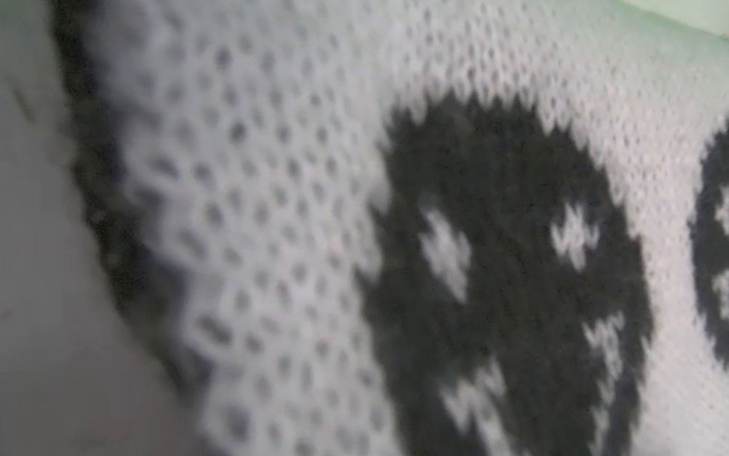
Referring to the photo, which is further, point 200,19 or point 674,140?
point 674,140

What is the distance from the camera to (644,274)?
9.2 cm

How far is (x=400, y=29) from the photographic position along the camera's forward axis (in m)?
0.069

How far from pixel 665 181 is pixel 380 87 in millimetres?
72

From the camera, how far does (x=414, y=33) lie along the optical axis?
70mm

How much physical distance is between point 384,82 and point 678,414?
0.091 m

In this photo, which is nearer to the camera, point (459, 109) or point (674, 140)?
point (459, 109)

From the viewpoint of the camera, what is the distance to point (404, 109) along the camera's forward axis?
0.225 feet

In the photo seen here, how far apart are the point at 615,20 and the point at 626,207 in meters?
0.039

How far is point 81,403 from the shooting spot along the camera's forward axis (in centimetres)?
8.6

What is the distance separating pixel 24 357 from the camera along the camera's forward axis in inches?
3.34

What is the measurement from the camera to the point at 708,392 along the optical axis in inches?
3.95

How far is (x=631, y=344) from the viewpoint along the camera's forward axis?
0.292ft

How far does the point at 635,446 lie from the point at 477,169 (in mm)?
63

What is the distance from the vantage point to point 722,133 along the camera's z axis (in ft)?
0.363

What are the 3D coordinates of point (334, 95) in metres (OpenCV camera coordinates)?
(-0.003, -0.016, 0.065)

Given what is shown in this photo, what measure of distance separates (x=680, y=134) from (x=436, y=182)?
0.073 meters

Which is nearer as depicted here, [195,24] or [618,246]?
[195,24]

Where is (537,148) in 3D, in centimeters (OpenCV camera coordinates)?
(3.0, -1.3, 8.0)

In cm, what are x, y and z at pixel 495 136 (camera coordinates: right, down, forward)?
(2.1, -1.4, 7.5)
